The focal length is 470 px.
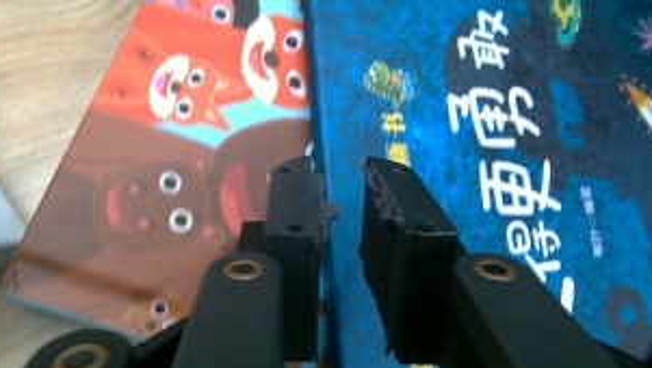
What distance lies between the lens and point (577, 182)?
0.152 metres

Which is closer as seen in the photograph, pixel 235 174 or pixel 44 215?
pixel 44 215

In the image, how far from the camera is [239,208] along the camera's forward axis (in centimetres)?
11.9

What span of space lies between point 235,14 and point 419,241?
0.092 meters

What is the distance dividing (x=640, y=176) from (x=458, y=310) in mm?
135

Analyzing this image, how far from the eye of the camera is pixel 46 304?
0.317 feet

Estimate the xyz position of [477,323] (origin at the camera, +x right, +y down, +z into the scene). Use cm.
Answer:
(2.0, 1.9, 6.5)

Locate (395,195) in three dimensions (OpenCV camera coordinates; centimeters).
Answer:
(1.2, 0.2, 8.7)

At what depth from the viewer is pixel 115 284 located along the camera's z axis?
10.3 cm

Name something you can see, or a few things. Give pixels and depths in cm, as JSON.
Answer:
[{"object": "blue book", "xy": [527, 148], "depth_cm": 14.6}, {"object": "animal book", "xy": [159, 167], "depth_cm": 11.4}]

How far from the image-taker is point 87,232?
10.3cm

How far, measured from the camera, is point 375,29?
13.2cm

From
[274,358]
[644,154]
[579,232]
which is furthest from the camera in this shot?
[644,154]

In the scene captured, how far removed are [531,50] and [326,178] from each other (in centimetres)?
10.1

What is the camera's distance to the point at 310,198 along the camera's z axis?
0.282ft

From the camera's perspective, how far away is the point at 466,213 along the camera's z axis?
0.410ft

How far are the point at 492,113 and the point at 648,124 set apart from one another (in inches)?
3.00

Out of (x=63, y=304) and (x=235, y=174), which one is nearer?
(x=63, y=304)
